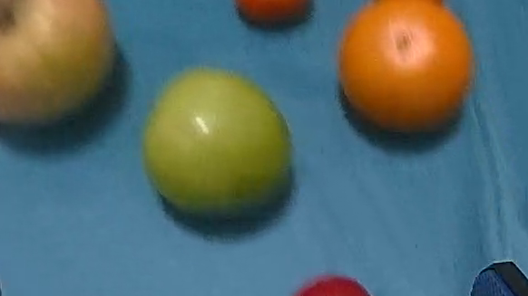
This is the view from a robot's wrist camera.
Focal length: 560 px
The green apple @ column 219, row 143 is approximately 0.053 m in width.
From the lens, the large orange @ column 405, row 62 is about 0.212 m away.
